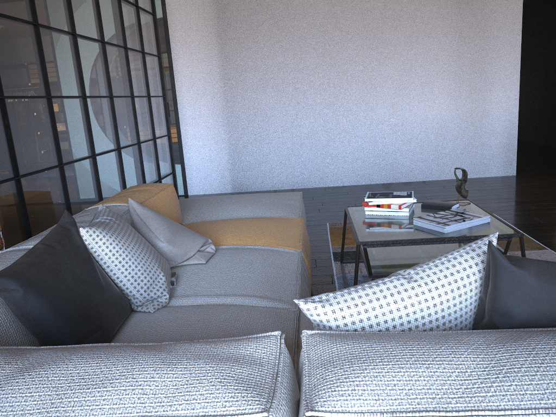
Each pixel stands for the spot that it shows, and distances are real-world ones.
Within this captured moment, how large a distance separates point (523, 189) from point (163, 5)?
4.41 metres

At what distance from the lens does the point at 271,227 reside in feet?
8.74

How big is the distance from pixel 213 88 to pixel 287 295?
4.32m

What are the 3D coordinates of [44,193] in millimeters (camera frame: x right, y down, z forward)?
(-1229, -98, 2532)

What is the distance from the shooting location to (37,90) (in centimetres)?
253

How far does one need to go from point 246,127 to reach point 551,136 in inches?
207

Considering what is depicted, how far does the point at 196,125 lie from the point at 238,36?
1.14 m

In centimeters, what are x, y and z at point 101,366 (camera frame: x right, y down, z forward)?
(-31, 27, 84)

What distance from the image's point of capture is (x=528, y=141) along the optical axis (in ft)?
28.3

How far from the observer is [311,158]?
5795 millimetres

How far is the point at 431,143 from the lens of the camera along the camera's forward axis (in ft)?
18.6

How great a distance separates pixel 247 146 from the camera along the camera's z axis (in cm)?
581

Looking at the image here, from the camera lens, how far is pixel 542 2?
788cm

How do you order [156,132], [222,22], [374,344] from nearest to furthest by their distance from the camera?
[374,344] → [156,132] → [222,22]

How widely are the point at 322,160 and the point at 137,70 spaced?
99.7 inches

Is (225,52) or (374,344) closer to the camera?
(374,344)

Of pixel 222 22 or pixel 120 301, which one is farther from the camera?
pixel 222 22

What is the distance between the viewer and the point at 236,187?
19.5 feet

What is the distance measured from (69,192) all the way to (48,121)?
42cm

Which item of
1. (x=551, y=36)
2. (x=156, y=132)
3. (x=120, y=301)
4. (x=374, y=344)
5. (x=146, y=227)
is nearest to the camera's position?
(x=374, y=344)

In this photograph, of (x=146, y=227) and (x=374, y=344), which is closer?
(x=374, y=344)

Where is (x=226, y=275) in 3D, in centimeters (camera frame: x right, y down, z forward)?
(-21, 26, 192)

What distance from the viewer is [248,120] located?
5736 mm
